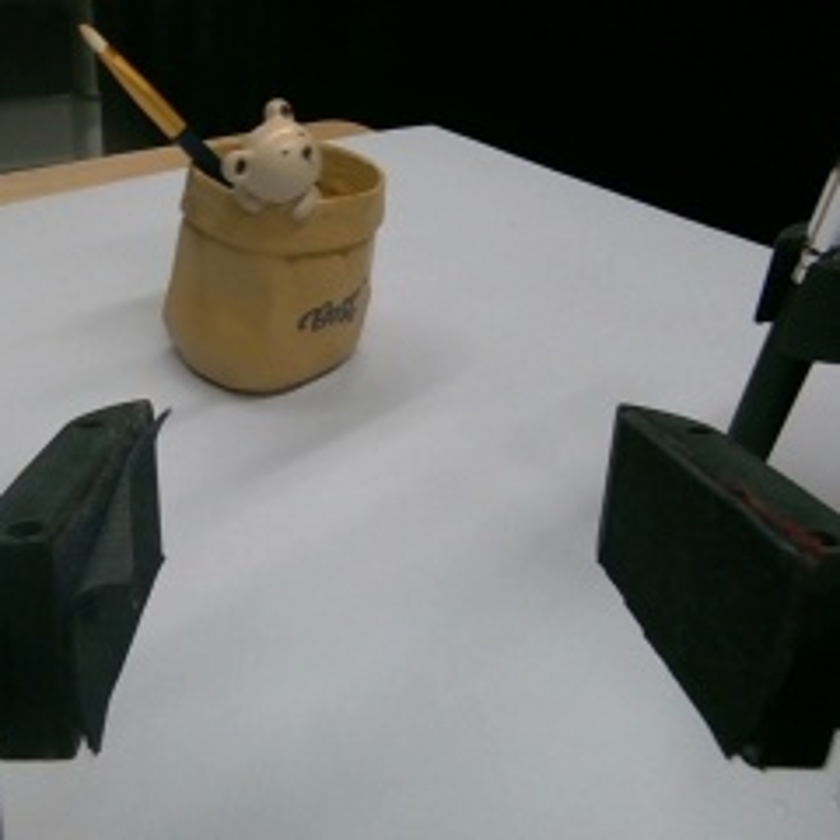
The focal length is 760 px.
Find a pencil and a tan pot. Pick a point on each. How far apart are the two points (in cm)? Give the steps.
Pencil: at (152, 99), depth ≈ 25.4 cm
Tan pot: at (267, 285), depth ≈ 27.0 cm
Difference in the image plane ≈ 7.0 cm
Depth difference = 27.0 − 25.4 = 1.6 cm
Distance = √(difference in the image plane² + depth difference²) = √(7.0² + 1.6²) = 7.2 cm
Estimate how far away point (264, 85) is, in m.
1.579
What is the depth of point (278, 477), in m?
0.261
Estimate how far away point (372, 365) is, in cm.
32.5
